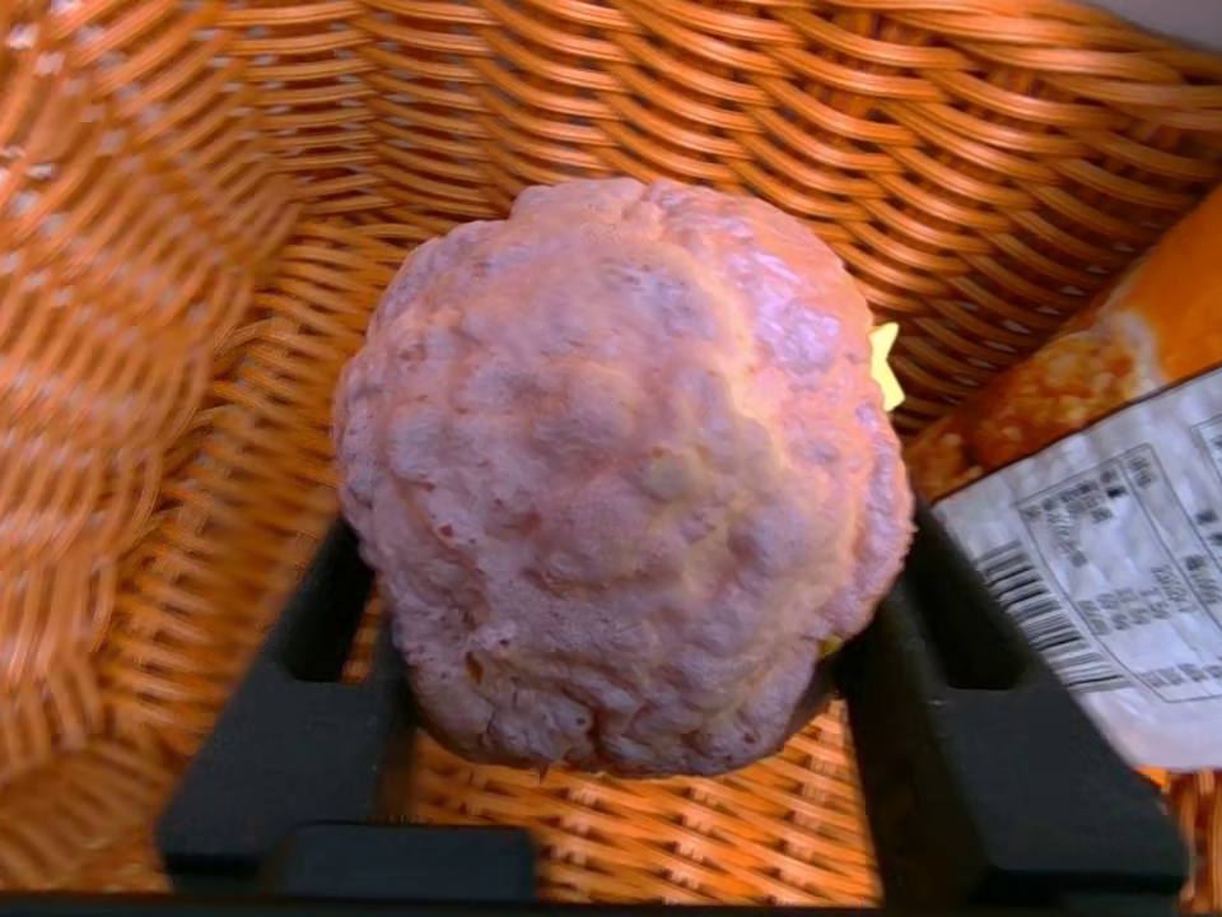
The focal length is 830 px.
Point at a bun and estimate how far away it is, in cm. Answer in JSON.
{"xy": [618, 473], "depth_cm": 7.8}
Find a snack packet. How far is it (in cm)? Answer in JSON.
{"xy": [1178, 547], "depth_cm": 10.4}
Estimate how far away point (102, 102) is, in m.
0.128
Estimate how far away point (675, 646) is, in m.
0.083
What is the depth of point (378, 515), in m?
0.090
